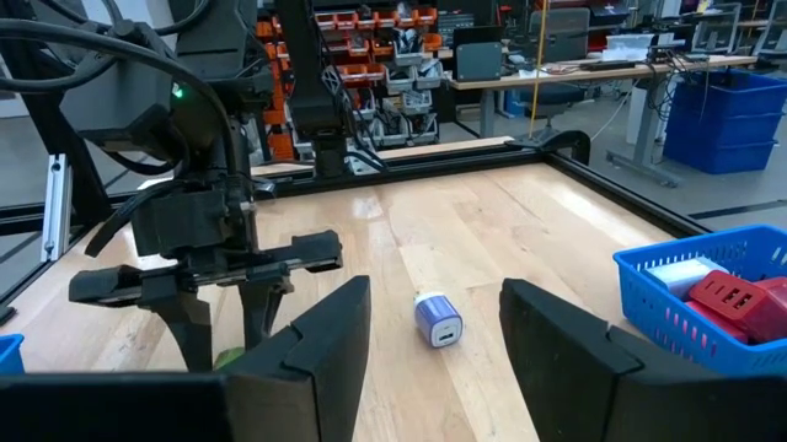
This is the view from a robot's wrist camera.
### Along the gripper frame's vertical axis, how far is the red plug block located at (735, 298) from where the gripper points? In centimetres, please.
It's 8.3 centimetres down.

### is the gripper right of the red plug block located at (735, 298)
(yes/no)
No

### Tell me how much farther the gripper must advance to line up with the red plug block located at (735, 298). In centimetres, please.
Close to 13.1 centimetres.

